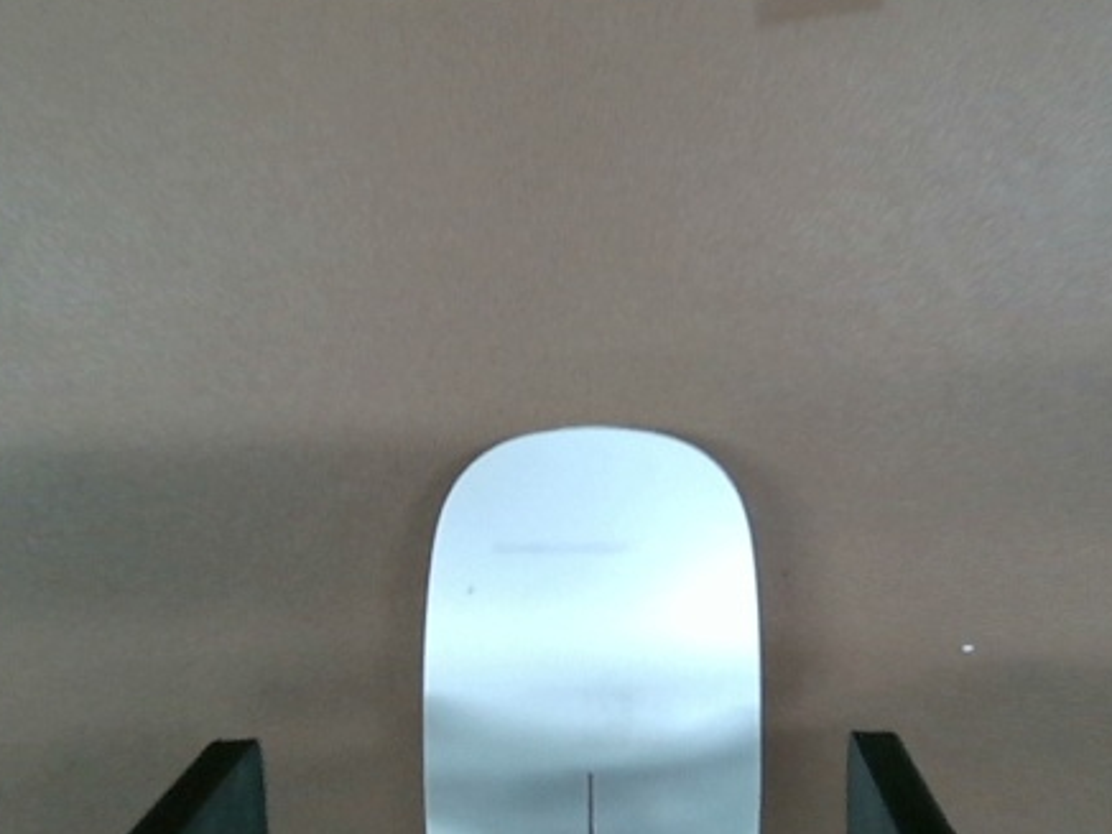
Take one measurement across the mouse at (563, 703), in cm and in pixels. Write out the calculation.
Actual span ~ 5.9 cm
Opposite edges: (424, 703), (761, 703)
Span in pixels = 761 - 424 = 337 px
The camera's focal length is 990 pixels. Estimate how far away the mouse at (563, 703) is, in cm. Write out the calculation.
Depth = focal length * actual span / span in pixels = 990 * 5.9 / 337 = 17.3 cm
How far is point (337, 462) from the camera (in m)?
0.187
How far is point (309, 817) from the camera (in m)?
0.189
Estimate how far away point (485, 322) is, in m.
0.186
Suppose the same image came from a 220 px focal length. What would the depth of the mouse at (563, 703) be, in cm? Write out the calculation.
Depth = focal length * actual span / span in pixels = 220 * 5.9 / 337 = 3.9 cm
